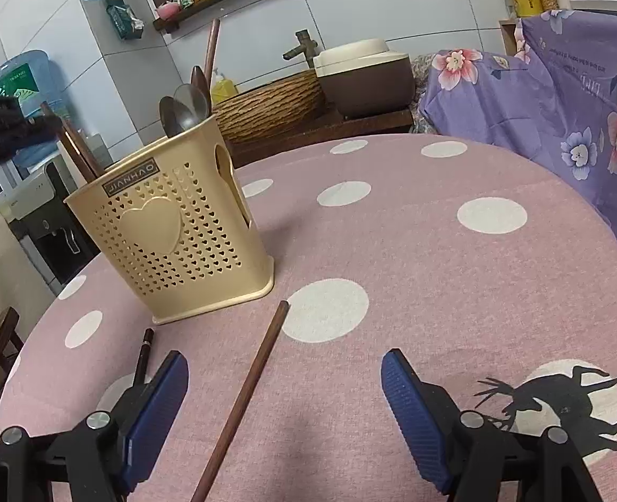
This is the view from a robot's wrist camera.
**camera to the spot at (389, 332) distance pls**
Close to 0.210 m.

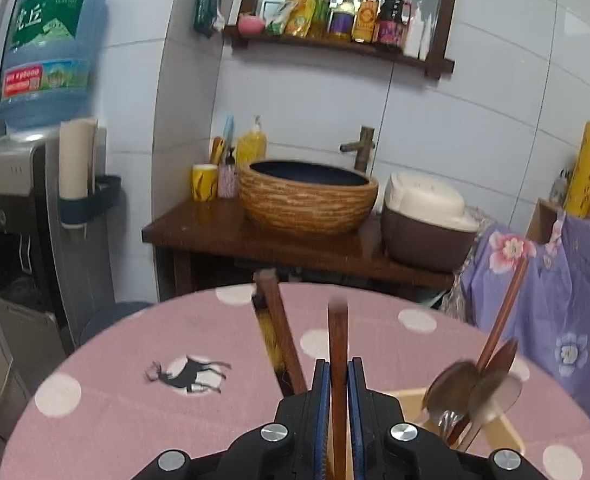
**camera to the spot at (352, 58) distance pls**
Close to 1.000 m.

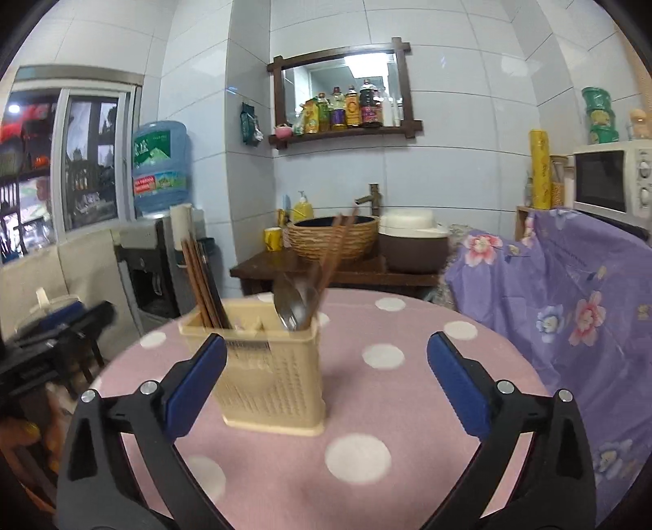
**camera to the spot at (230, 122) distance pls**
Close to 0.892 m.

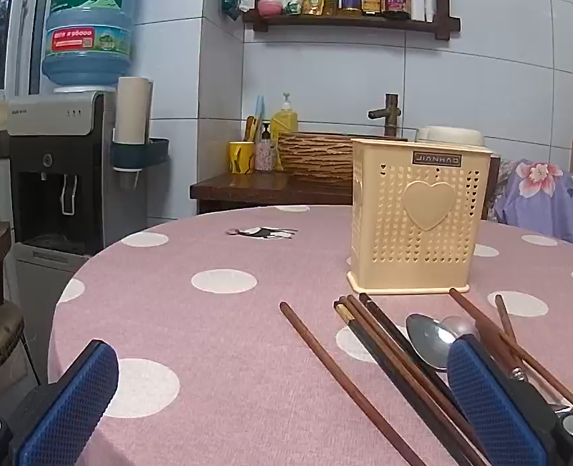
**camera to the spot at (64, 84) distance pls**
Close to 0.934 m.

